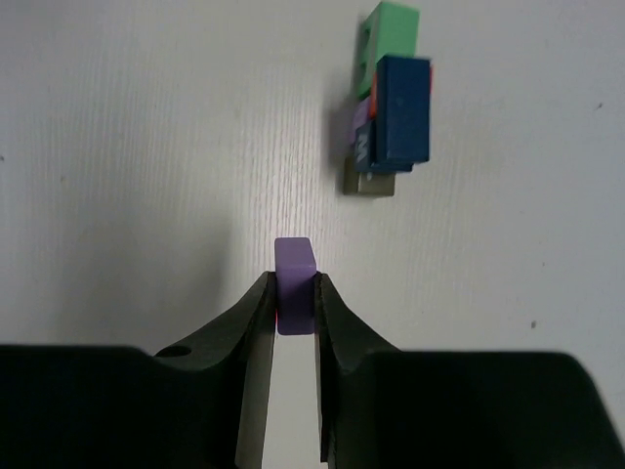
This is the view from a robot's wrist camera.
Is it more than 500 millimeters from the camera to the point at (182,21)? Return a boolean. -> False
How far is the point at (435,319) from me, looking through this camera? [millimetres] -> Approximately 315 millimeters
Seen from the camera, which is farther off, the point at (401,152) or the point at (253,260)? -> The point at (253,260)
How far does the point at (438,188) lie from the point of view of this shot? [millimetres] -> Approximately 308 millimeters
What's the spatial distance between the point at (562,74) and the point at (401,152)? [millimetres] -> Approximately 221 millimeters
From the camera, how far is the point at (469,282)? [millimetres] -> Approximately 321 millimeters
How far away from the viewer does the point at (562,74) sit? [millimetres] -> Approximately 330 millimeters
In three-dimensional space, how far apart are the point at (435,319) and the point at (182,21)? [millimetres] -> Approximately 290 millimeters
